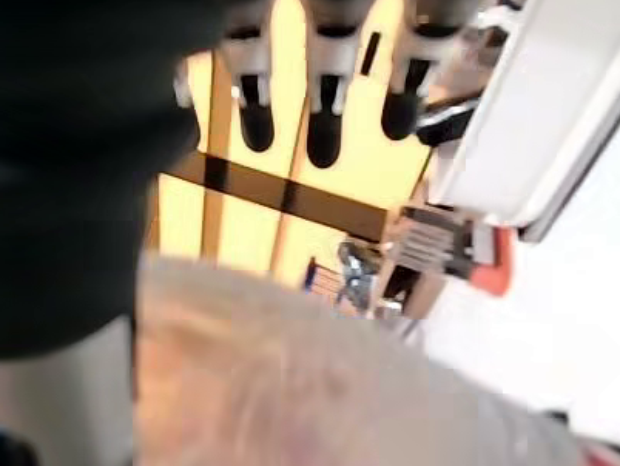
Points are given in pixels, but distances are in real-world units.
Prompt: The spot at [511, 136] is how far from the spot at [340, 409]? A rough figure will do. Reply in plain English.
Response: About 39 cm, straight-line.

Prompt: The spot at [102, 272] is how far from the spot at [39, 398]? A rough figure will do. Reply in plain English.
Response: About 2 cm, straight-line.

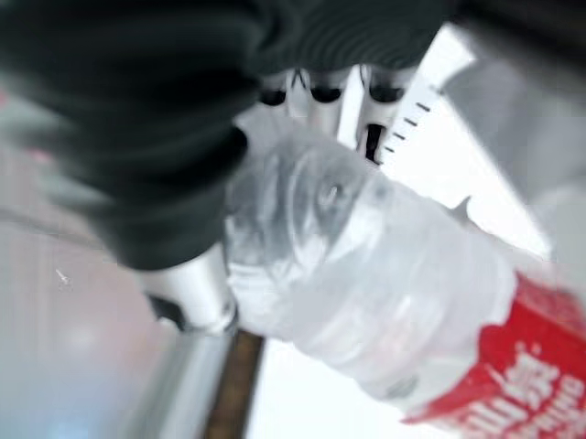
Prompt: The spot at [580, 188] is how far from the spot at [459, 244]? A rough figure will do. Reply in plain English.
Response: About 10 cm, straight-line.

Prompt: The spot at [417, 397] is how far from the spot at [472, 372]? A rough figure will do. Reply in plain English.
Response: About 2 cm, straight-line.

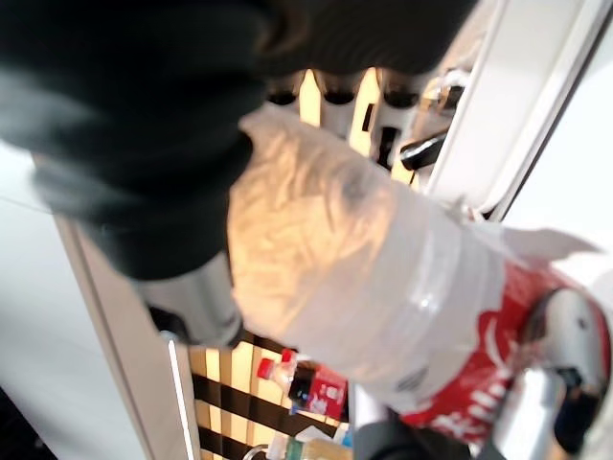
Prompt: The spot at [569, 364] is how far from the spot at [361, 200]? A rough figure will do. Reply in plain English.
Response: About 9 cm, straight-line.

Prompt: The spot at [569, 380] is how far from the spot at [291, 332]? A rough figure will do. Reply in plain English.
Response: About 10 cm, straight-line.

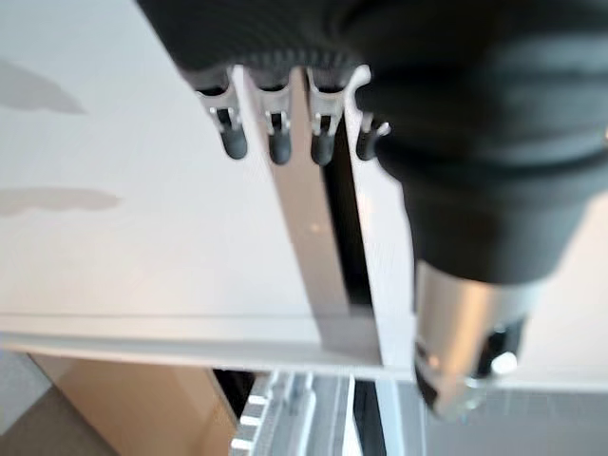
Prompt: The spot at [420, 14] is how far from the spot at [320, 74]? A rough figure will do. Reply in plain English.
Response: About 8 cm, straight-line.

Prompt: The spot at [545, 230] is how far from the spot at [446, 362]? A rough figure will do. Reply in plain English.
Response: About 4 cm, straight-line.

